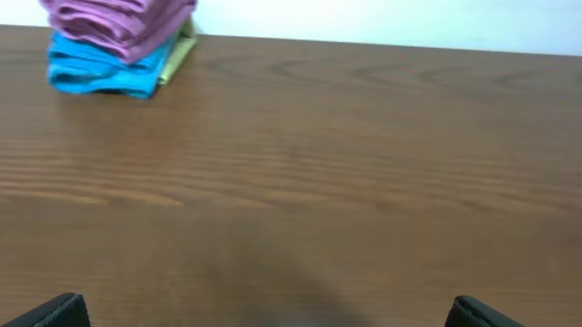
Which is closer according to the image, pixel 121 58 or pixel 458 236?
pixel 458 236

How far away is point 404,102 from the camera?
0.482 metres

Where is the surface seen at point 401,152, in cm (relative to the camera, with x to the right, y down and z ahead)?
(11.1, -1.0, 40.1)

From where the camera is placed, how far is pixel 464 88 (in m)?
0.531

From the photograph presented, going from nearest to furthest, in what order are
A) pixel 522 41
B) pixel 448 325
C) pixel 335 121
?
1. pixel 448 325
2. pixel 335 121
3. pixel 522 41

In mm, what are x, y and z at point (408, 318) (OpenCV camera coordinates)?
(77, 102, 258)

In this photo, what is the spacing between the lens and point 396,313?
25.9cm

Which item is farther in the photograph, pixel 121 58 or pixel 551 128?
pixel 551 128

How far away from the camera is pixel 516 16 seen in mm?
630

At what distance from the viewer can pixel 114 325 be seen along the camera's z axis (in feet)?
0.746

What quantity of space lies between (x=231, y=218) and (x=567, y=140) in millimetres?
392

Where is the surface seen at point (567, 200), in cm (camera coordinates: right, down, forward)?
(25.3, 3.5, 37.2)

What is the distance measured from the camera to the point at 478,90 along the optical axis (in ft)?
1.735

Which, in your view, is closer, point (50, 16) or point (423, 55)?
point (50, 16)

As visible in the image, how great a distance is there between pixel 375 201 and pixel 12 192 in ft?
0.989

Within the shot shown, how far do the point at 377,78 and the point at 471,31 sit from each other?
22.5cm

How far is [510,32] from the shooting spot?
2.113ft

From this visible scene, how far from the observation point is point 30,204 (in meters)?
0.291

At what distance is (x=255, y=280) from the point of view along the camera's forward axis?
0.264m

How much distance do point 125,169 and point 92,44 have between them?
167 mm

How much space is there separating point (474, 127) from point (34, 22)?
2.018 feet

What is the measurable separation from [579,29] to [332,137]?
1.677 ft

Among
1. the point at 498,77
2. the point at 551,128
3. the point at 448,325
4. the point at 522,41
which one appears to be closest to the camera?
the point at 448,325
